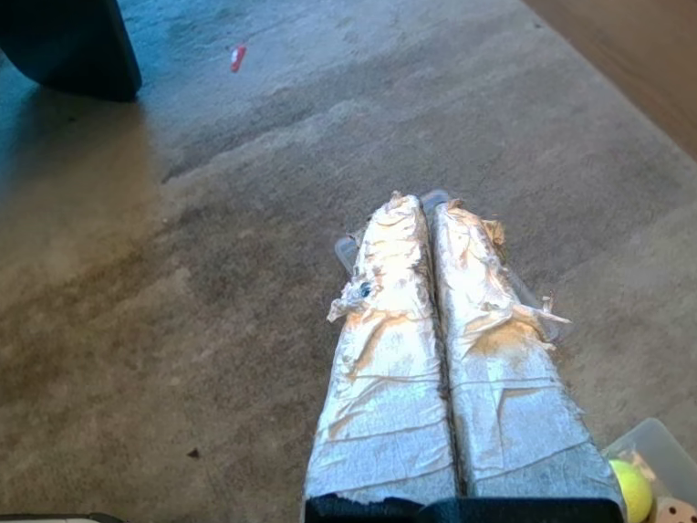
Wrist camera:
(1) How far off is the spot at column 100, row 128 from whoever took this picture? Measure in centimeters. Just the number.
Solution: 98.2
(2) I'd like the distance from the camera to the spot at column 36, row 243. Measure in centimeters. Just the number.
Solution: 87.2
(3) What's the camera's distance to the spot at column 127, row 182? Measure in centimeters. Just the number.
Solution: 91.7
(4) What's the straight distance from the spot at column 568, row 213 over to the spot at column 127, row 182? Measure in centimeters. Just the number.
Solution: 66.5
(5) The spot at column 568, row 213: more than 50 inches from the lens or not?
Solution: no
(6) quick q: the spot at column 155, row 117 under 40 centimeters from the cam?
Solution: no
